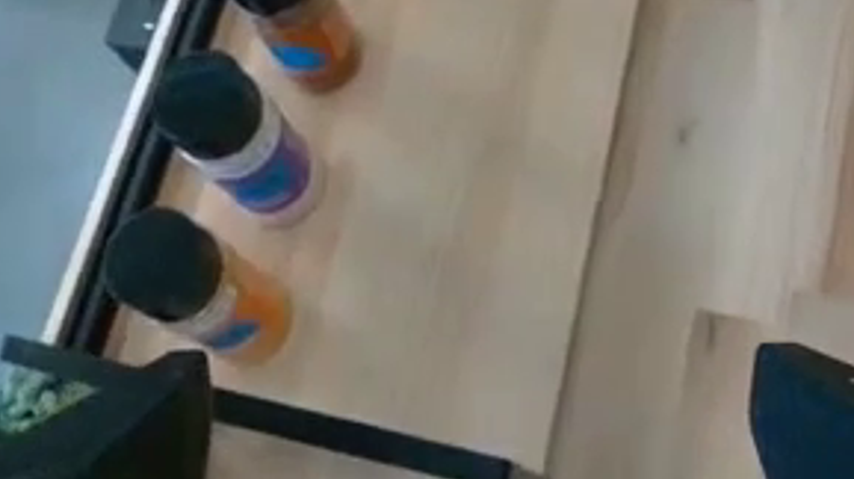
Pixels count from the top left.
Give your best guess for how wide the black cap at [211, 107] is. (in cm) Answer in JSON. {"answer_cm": 4.7}
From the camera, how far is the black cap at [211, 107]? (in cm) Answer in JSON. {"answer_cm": 40.8}
